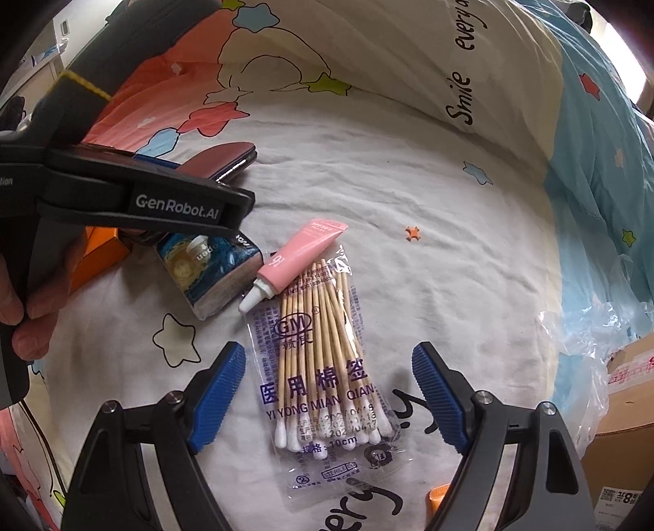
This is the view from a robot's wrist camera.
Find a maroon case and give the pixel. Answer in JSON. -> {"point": [229, 159]}
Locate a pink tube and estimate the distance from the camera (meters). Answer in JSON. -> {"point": [299, 257], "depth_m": 0.13}
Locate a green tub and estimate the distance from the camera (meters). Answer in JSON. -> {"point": null, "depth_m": null}
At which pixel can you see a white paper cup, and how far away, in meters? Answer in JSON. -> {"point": null, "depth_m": null}
